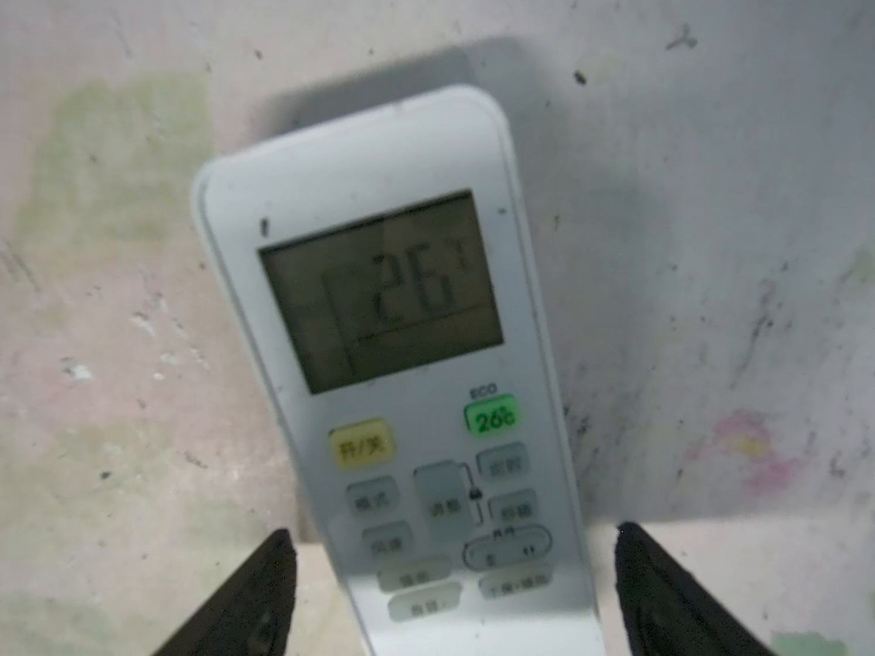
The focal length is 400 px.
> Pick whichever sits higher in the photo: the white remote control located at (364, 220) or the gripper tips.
the white remote control located at (364, 220)
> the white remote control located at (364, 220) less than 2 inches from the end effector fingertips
no
